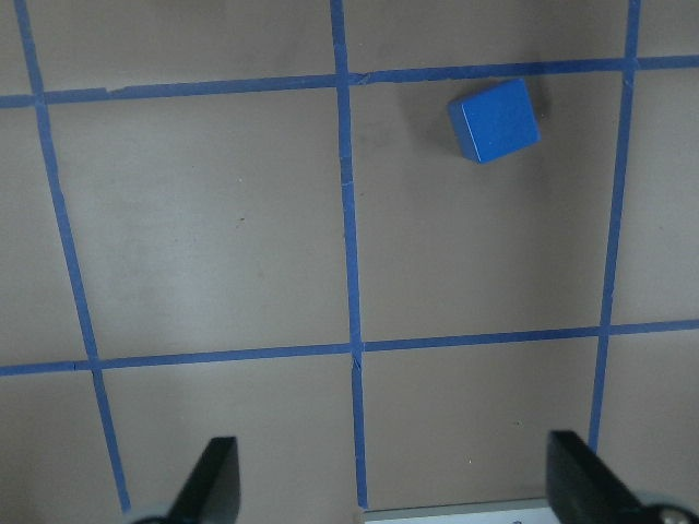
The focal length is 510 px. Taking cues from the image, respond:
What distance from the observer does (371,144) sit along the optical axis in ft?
1.405

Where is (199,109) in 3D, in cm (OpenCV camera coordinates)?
(-12.5, -12.5, 41.5)

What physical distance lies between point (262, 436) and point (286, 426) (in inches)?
1.04

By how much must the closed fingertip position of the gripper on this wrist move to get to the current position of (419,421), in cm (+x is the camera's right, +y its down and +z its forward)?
(5.6, 10.2, 34.8)

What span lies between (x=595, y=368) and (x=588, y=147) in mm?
215

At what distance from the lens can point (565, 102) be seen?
424 mm

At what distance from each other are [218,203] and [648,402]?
0.462m

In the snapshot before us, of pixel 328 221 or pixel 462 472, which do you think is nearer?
pixel 328 221

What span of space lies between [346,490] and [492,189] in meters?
0.339

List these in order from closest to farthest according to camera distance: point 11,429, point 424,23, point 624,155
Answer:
point 424,23, point 624,155, point 11,429

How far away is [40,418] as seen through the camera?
0.492m

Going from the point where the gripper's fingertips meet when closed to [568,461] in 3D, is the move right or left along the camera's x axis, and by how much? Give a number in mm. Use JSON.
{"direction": "right", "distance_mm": 44}

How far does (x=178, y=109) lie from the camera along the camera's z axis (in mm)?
414

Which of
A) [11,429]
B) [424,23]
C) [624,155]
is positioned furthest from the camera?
[11,429]

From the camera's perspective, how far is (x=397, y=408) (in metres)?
0.503

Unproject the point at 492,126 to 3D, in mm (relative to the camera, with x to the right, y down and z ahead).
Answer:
(104, -101, 379)

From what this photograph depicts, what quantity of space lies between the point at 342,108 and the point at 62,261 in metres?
0.279

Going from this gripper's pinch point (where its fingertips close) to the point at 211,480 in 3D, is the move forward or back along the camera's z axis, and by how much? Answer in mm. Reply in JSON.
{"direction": "back", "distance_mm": 40}

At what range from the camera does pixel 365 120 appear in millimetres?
422

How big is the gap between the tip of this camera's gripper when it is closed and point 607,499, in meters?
0.067

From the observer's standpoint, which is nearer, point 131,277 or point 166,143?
point 166,143

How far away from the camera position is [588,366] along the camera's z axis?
1.631 ft

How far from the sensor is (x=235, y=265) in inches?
17.88

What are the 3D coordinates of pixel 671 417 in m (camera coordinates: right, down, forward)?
(0.327, 0.160, 0.518)

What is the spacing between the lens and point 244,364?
482mm

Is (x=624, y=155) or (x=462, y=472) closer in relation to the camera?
(x=624, y=155)

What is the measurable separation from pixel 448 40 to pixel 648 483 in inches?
19.56
